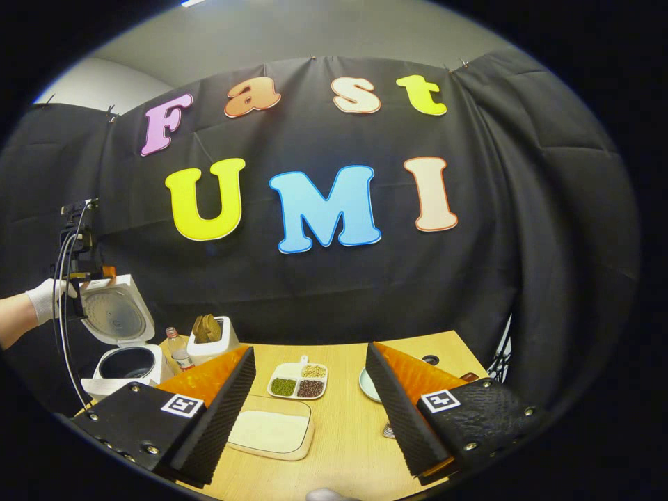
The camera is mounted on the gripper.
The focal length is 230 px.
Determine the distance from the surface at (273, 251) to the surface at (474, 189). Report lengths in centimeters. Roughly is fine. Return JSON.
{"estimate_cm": 84}
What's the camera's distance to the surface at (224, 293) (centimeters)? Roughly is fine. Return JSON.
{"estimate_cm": 75}
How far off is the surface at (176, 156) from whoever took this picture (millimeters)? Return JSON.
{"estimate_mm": 660}
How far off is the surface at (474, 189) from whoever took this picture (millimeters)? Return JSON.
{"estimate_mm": 755}
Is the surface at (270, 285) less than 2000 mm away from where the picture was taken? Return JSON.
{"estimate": true}
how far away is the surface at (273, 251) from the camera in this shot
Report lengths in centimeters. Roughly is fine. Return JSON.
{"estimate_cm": 75}
